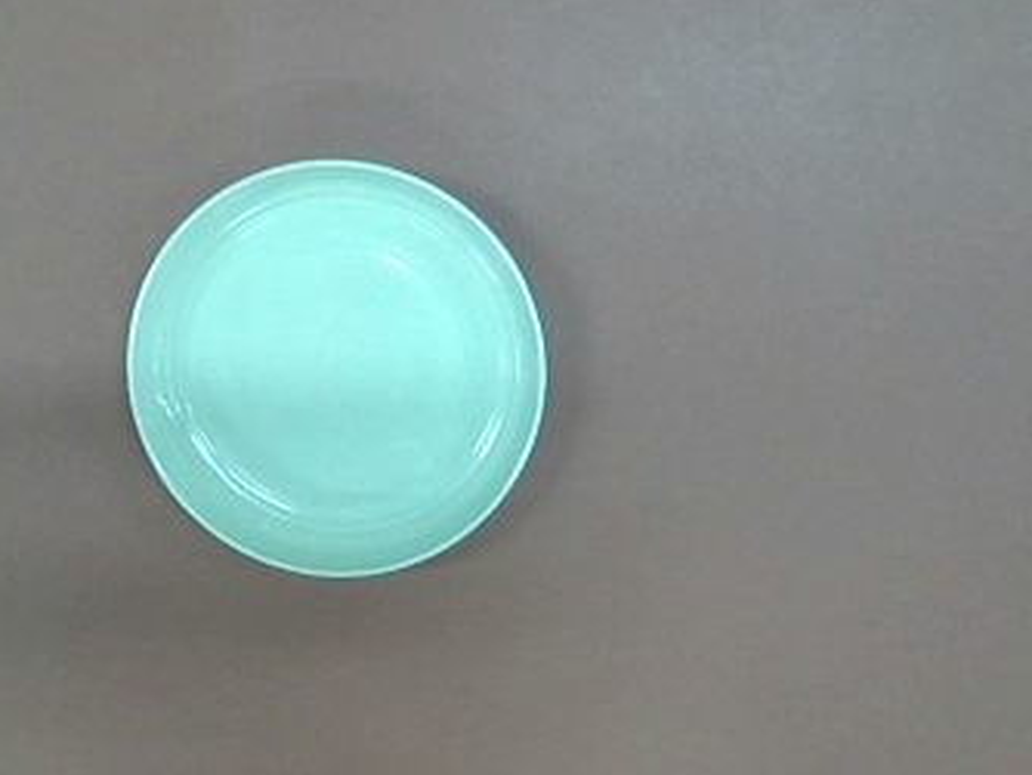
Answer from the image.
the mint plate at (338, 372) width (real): 0.200 m.
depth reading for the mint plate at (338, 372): 0.584 m.
